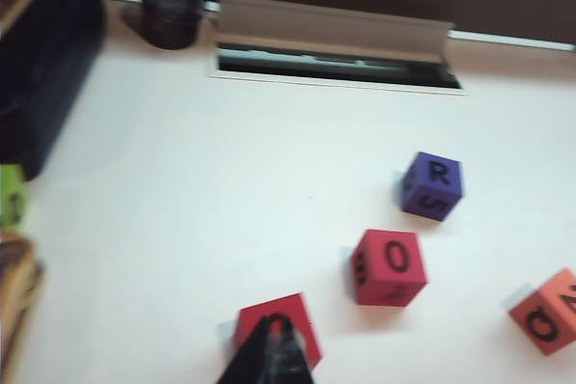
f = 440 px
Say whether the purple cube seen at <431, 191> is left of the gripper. No
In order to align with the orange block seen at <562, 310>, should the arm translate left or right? Right
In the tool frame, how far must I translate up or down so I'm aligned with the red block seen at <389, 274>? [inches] 7.4in down
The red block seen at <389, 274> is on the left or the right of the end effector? Right
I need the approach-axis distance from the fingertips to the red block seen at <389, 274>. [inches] 8.5in
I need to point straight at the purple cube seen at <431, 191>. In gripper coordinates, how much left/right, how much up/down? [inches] 5.0in to the right, 6.8in down
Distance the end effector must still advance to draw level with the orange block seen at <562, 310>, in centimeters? 21.6cm
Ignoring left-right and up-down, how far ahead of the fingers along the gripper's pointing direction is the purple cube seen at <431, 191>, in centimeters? 32.4cm
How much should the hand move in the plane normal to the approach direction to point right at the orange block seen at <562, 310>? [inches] 8.9in to the right, 9.0in down
